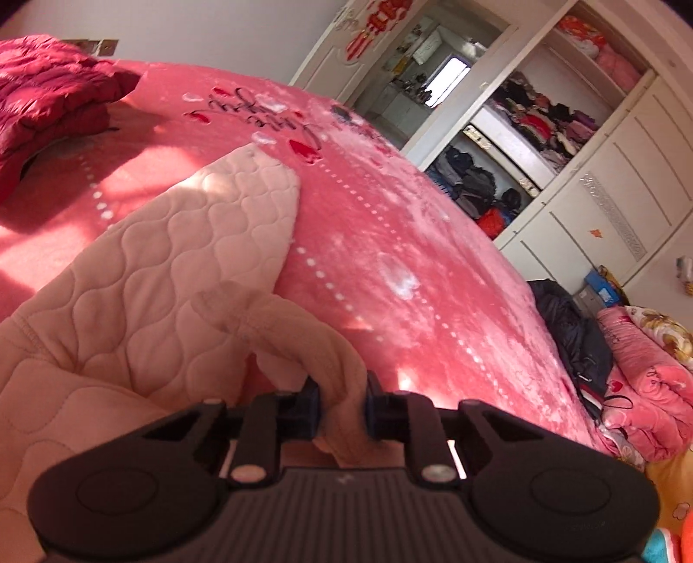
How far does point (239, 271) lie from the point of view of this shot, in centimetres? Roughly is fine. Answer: The camera is 27 centimetres from point (239, 271).
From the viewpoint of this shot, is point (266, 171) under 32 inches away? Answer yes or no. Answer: Yes.
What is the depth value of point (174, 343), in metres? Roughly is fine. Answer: Roughly 0.19 metres.
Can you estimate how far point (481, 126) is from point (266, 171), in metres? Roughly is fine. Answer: 2.00 metres or so.
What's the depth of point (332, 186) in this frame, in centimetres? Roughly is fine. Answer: That's 50 centimetres.
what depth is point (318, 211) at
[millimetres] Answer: Roughly 413 millimetres from the viewpoint.
